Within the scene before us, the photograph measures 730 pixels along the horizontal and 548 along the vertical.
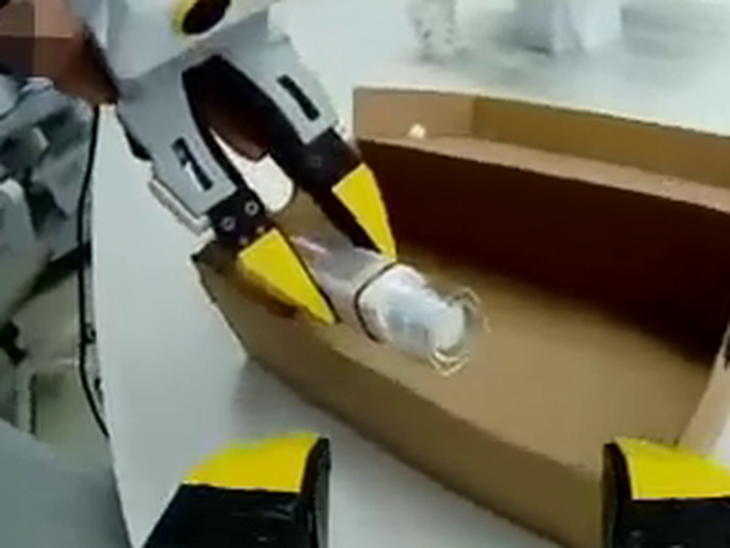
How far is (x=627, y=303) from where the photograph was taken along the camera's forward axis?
12.54 inches

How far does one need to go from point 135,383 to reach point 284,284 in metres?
0.237

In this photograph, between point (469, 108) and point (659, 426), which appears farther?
point (469, 108)

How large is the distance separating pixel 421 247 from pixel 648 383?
8.05 inches

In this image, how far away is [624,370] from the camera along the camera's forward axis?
28.7 centimetres

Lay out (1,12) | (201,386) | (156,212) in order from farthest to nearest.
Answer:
(156,212) → (201,386) → (1,12)

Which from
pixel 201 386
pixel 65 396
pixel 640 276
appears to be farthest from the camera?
pixel 65 396

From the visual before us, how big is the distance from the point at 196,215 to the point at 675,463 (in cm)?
19.5

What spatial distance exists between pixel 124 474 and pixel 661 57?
0.681m

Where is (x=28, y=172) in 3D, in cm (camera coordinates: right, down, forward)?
(-163.9, -40.3, 234.6)

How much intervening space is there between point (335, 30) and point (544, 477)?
100.3 cm

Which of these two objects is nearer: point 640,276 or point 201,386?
point 640,276

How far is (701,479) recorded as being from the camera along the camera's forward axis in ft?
0.254

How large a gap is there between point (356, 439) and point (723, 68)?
549 millimetres

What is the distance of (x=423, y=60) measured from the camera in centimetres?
75.6

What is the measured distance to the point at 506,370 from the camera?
0.317 metres

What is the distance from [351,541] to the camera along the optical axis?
0.265 m

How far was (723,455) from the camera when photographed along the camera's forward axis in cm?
22.8

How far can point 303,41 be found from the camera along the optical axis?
3.376ft

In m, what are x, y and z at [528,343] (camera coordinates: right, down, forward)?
(0.095, 0.043, 0.326)

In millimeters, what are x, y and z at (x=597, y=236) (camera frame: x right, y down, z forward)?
(133, -19, 306)

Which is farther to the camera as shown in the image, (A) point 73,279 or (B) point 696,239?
(A) point 73,279

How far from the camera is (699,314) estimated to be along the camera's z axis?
0.277 meters
